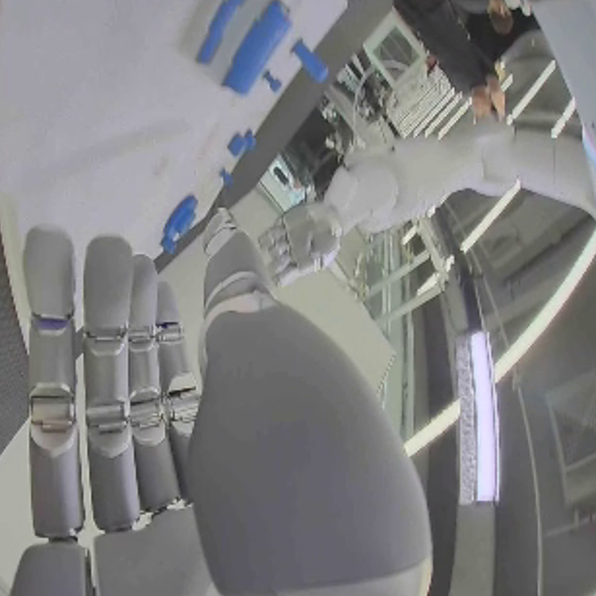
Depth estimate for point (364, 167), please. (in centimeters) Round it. 43 centimeters
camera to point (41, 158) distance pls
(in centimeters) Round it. 8 centimeters
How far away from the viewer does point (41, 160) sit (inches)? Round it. 3 inches
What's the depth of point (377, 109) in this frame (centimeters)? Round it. 73 centimeters
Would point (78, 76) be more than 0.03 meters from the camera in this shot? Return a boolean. true
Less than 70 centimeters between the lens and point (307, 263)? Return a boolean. true
